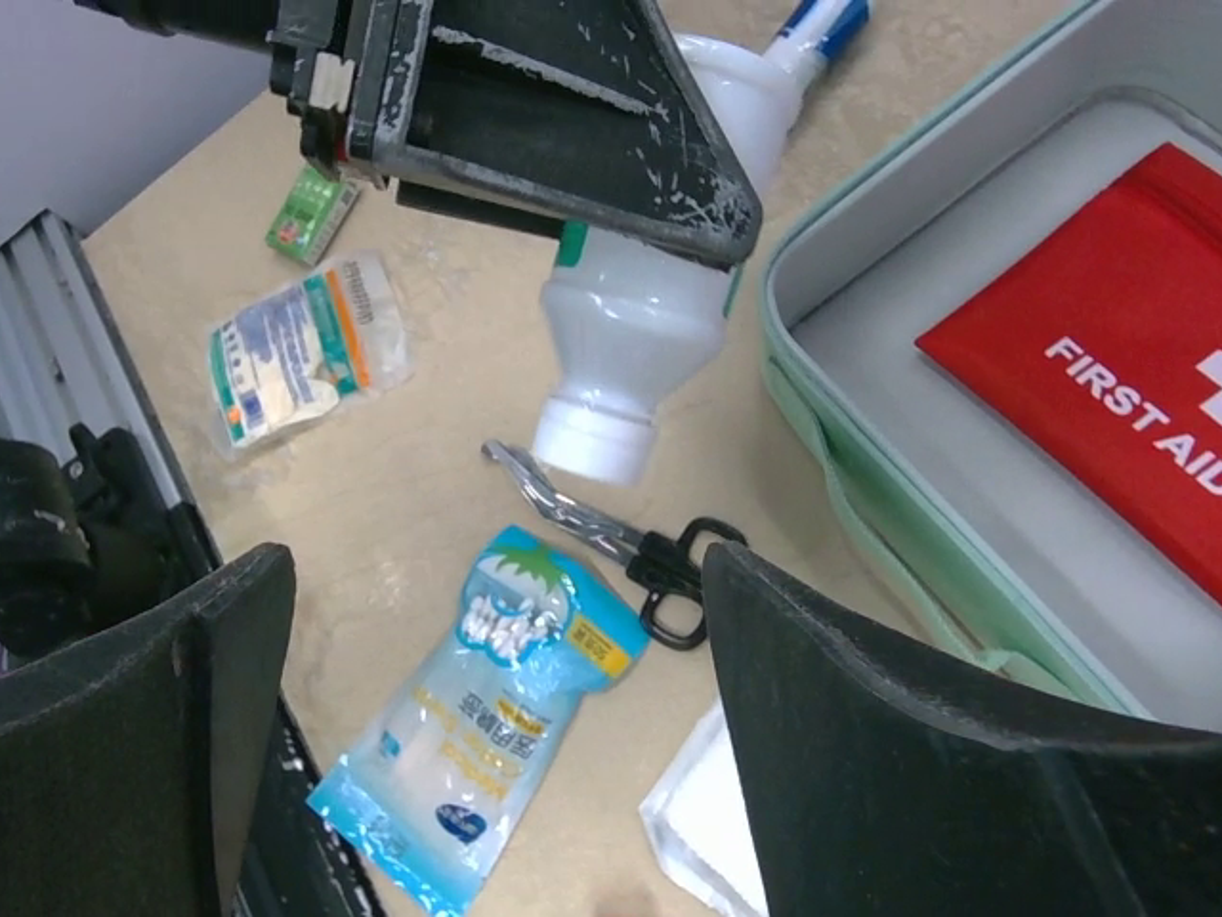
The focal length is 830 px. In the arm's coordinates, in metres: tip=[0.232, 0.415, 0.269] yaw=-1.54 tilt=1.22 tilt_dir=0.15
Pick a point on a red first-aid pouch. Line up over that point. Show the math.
Red first-aid pouch: pixel (1123, 344)
Going straight down, the gripper lands at: (680, 665)
Gap right in the image: about 0.191 m
Gap up in the image: about 0.119 m
Image right, in the arm's axes = (cos(yaw), sin(yaw)) = (cos(-1.54), sin(-1.54)) = (0.031, -1.000)
Image up, in the arm's axes = (-sin(yaw), cos(yaw)) = (1.000, 0.031)
Move = gap right * image right + gap up * image up = 0.191 * (0.031, -1.000) + 0.119 * (1.000, 0.031) = (0.125, -0.187) m
Target = tip + move = (0.232, 0.415) + (0.125, -0.187) = (0.357, 0.228) m
Length of the move = sqrt(0.125^2 + (-0.187)^2) = 0.225 m
Lined up to begin with (within 0.02 m)? 0.225 >= 0.02, so no
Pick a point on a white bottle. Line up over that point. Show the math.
White bottle: pixel (634, 304)
Going straight down, the gripper lands at: (680, 665)
Gap right in the image: about 0.024 m, after correcting for the viewing angle (in raw pixels, the point is left of the landing spot)
Gap up in the image: about 0.058 m
Image right, in the arm's axes = (cos(yaw), sin(yaw)) = (cos(-1.54), sin(-1.54)) = (0.031, -1.000)
Image up, in the arm's axes = (-sin(yaw), cos(yaw)) = (1.000, 0.031)
Move = gap right * image right + gap up * image up = 0.024 * (0.031, -1.000) + 0.058 * (1.000, 0.031) = (0.059, -0.022) m
Target = tip + move = (0.232, 0.415) + (0.059, -0.022) = (0.291, 0.393) m
Length of the move = sqrt(0.059^2 + (-0.022)^2) = 0.063 m
Lined up to begin with (within 0.02 m)? 0.063 >= 0.02, so no
